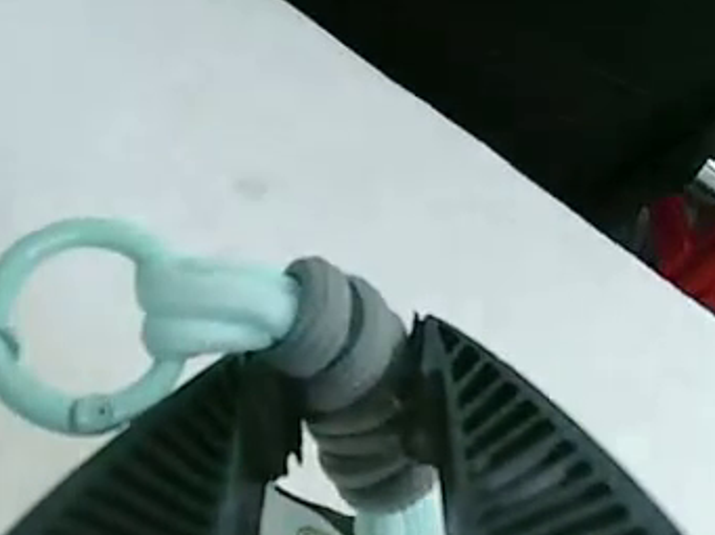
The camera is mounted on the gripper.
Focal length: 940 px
**What depth does the camera see point <474, 364> at? No need to be exact.**
about 122 millimetres

**At what distance from the camera does point <709, 370> appear? No need to be exact.**
about 433 millimetres

**Depth of point <55, 116> from the viewer? No need to be exact.**
about 372 millimetres

**how far point <384, 95> from point <258, 298>
No need to be exact.**
about 337 millimetres

**More than 200 millimetres between the camera and point <384, 95>? True or false?**
true

